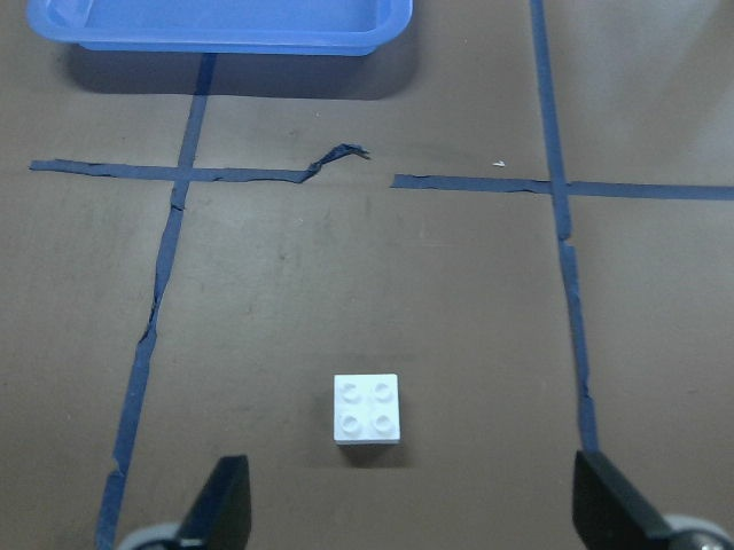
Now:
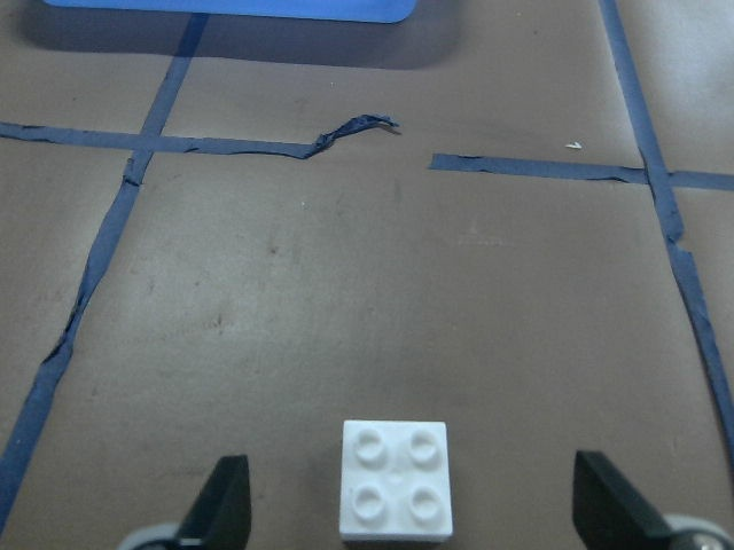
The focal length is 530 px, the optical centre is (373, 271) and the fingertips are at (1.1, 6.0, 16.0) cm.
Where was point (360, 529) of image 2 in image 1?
[346, 438]
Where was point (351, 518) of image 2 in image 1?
[340, 431]
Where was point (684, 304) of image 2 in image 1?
[564, 286]
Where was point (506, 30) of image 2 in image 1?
[454, 58]
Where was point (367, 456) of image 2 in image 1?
[349, 397]
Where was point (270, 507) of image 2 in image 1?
[292, 427]
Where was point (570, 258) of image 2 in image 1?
[489, 254]
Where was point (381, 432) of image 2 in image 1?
[357, 383]
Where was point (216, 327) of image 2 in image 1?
[248, 314]
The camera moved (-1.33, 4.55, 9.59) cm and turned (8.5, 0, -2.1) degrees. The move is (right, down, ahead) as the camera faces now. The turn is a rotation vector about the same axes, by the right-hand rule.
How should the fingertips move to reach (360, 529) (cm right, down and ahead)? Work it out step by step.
Same point in image 1: (346, 438)
Lens distortion: small
Without the rotation = (346, 438) rotated by (-8.5, 0, 2.1) degrees = (336, 528)
Shift in x = 336 - 360 = -24 px
Pixels from centre = 336 - 373 = -37 px
Depth = (focal length · move right - pixels from centre · move ahead) / shift = (530 · (-1.33) - (-37) · 9.59) / (-24) = (-704.9 - (-354.83)) / (-24) = -350.07 / (-24) = 14.6 cm
Right of the camera = (x - centre x) · depth / focal length = (360 - 373) · 14.6 / 530 = -0.4 cm
Down from the camera = (y - centre y) · depth / focal length = (529 - 271) · 14.6 / 530 = 7.1 cm
Offset = (right, down, depth) - fingertips = (-0.4, 7.1, 14.6) - (1.1, 6.0, 16.0) = (-1.5, 1.1, -1.4) cm
Between the fingers? yes
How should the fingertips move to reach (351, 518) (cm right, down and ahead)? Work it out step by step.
Same point in image 1: (340, 431)
Lens distortion: small
Without the rotation = (340, 431) rotated by (-8.5, 0, 2.1) degrees = (330, 520)
Shift in x = 330 - 351 = -21 px
Pixels from centre = 330 - 373 = -43 px
Depth = (focal length · move right - pixels from centre · move ahead) / shift = (530 · (-1.33) - (-43) · 9.59) / (-21) = (-704.9 - (-412.37)) / (-21) = -292.53 / (-21) = 13.9 cm
Right of the camera = (x - centre x) · depth / focal length = (351 - 373) · 13.9 / 530 = -0.6 cm
Down from the camera = (y - centre y) · depth / focal length = (518 - 271) · 13.9 / 530 = 6.5 cm
Offset = (right, down, depth) - fingertips = (-0.6, 6.5, 13.9) - (1.1, 6.0, 16.0) = (-1.7, 0.5, -2.1) cm
Between the fingers? yes
